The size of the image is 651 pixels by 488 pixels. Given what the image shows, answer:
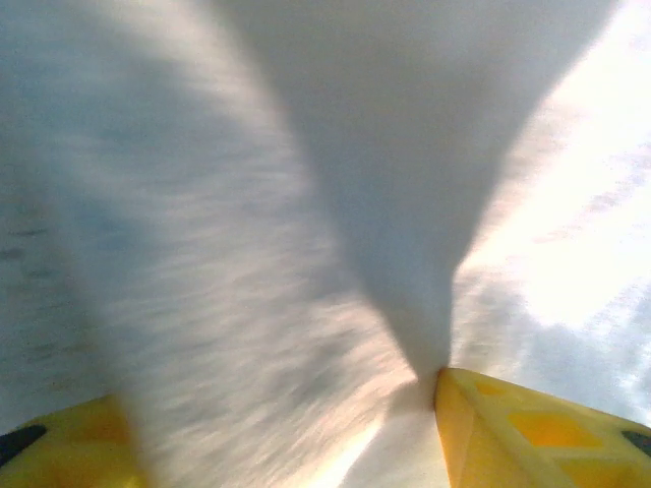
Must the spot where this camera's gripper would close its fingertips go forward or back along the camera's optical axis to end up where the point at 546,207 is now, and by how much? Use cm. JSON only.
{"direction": "forward", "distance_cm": 2.0}

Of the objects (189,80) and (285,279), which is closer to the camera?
(189,80)

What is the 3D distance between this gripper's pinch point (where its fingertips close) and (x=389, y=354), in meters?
0.02

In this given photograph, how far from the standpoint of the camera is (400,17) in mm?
79

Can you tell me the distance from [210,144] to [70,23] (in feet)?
0.09

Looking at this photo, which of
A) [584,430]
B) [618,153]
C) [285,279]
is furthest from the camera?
[618,153]

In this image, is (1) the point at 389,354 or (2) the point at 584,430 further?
(1) the point at 389,354

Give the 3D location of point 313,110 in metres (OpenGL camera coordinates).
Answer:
(-0.002, 0.027, -0.079)

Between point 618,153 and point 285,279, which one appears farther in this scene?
point 618,153

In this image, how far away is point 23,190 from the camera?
0.06 meters

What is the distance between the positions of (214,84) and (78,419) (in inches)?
2.45

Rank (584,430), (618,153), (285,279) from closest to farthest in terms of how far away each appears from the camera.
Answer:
1. (584,430)
2. (285,279)
3. (618,153)

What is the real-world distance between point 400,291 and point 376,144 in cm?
3.6

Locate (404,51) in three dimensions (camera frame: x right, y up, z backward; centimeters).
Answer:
(1.6, 4.0, -8.2)

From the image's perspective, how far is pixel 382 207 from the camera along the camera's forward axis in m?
0.09

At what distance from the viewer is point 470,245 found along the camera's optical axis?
0.11 meters

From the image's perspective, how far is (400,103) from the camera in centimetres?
8.6

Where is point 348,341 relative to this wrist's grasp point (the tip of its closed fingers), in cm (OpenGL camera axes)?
(0.4, 1.1, -0.3)

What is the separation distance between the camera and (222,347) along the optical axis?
8.9 cm

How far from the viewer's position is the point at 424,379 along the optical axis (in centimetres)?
10.1

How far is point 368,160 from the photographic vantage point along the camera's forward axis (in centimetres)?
8.8

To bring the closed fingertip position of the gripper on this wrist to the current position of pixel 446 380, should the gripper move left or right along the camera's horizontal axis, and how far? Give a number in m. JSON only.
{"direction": "right", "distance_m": 0.025}

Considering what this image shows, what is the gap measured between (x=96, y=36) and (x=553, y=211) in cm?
11.8

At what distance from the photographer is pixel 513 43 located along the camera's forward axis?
92 mm

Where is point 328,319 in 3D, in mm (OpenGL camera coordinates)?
(1, -18, -94)

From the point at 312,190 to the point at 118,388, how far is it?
0.194 feet

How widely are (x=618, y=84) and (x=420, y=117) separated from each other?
2.68 inches
